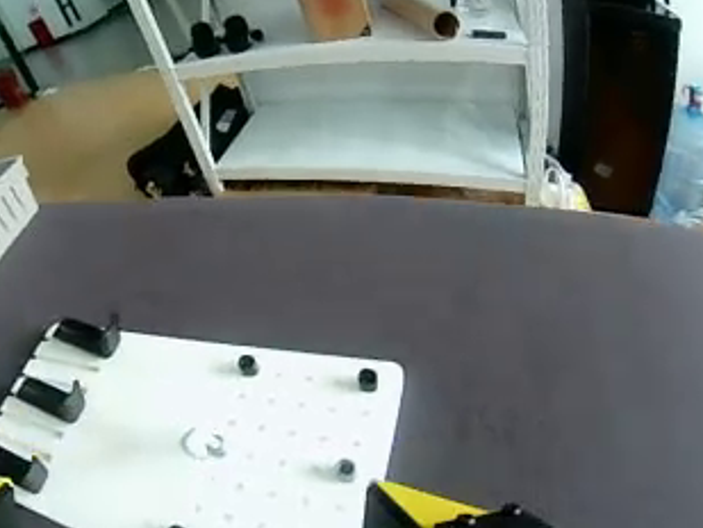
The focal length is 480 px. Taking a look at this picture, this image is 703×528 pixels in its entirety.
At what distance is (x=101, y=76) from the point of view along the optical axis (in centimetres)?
351.9

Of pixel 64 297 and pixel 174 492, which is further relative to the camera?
pixel 64 297

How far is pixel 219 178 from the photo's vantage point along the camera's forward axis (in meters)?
1.711

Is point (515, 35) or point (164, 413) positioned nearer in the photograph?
point (164, 413)

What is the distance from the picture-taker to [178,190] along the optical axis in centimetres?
175.6

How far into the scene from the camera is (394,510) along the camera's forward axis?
9.3 cm

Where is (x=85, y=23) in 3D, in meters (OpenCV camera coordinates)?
(-2.089, -2.179, 3.331)

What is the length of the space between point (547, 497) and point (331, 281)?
22.3 cm

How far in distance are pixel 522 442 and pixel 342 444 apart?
0.363 feet

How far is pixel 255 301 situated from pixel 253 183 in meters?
1.463

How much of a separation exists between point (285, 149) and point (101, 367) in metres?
1.488

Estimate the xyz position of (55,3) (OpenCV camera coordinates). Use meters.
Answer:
(-2.269, -2.352, 3.105)

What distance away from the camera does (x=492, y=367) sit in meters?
0.305

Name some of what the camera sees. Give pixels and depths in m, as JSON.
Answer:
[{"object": "board", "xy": [255, 508], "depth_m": 0.241}]

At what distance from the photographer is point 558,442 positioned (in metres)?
0.261

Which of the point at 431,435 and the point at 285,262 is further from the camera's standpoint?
the point at 285,262

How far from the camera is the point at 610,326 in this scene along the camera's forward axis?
31.7 cm

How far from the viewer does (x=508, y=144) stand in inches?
63.23
